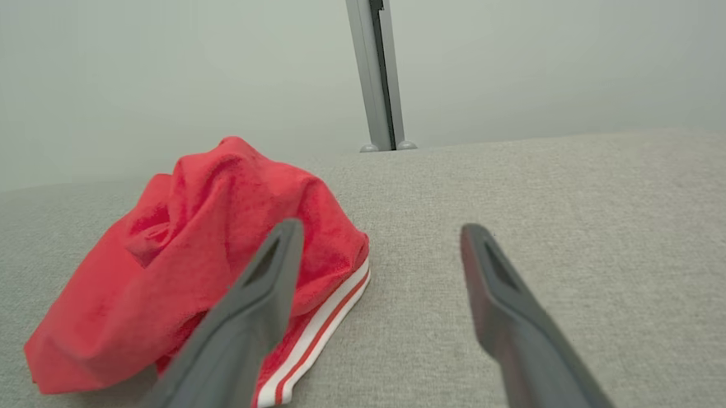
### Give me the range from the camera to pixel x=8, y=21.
Pixel x=8, y=21 sits about 0.745 m away.

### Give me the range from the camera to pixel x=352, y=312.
Pixel x=352, y=312 sits about 0.240 m away.

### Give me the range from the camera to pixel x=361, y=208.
Pixel x=361, y=208 sits about 0.338 m away.

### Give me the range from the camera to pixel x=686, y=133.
Pixel x=686, y=133 sits about 0.386 m away.

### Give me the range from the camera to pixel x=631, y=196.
Pixel x=631, y=196 sits about 0.294 m away.

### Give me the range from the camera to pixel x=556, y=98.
Pixel x=556, y=98 sits about 0.646 m away.

